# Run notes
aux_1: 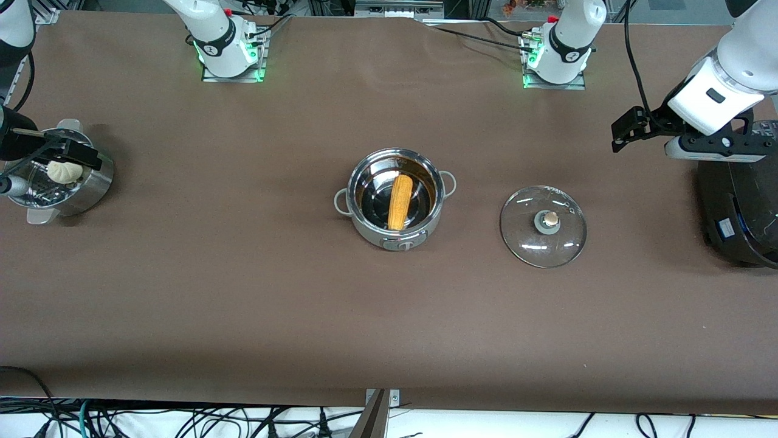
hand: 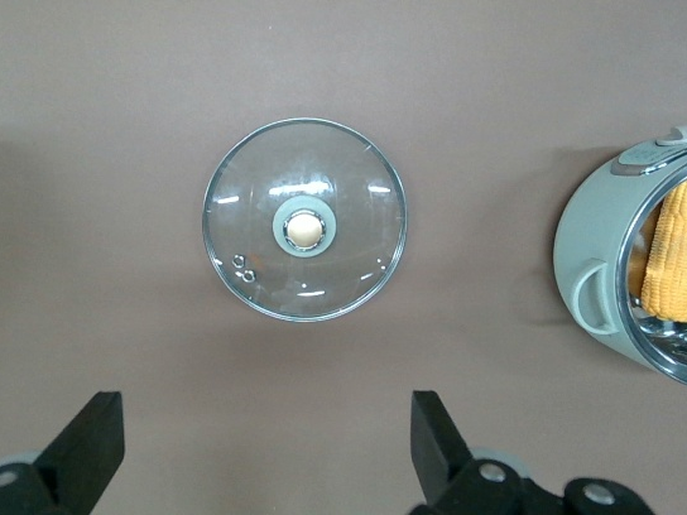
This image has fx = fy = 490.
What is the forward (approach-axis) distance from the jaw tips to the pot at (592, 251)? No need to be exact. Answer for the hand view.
roughly 32 cm
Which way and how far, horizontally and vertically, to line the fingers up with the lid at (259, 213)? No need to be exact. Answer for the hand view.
4 cm to the left, 3 cm up
